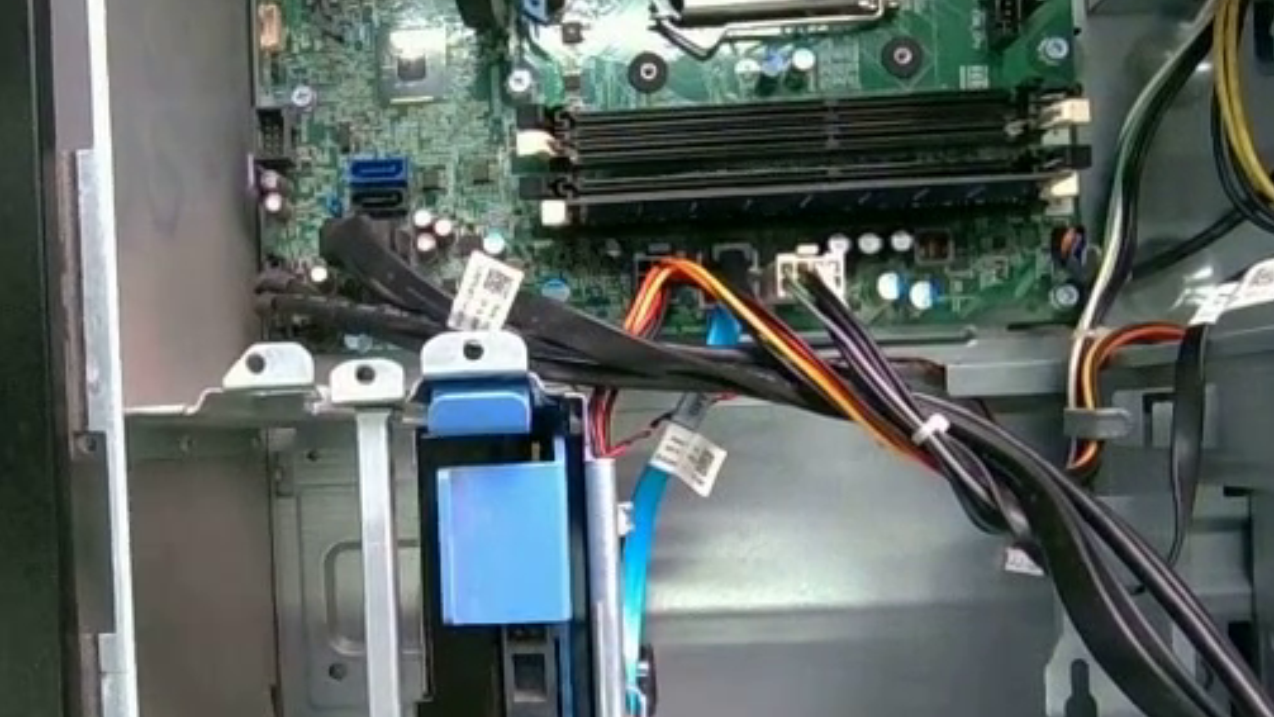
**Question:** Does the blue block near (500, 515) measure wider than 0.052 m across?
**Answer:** no

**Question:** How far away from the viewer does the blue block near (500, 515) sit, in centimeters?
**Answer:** 16.4 cm, roughly.

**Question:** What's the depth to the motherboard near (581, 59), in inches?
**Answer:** 11.8 in, roughly.

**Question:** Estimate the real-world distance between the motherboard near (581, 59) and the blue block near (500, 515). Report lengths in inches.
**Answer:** approx 7.4 in

